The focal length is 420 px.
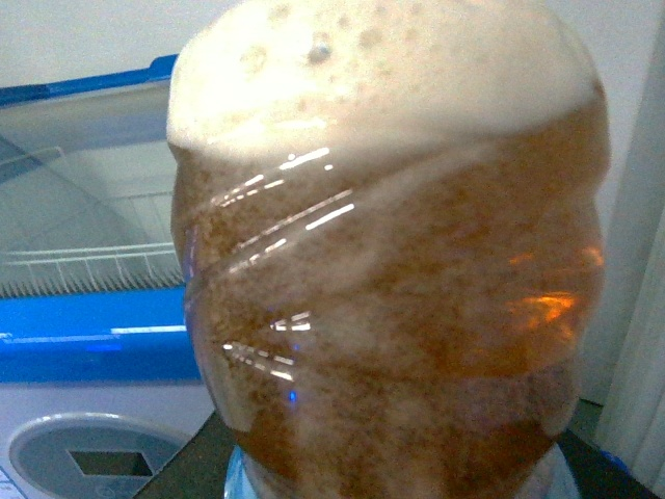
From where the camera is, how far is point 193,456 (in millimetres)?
69
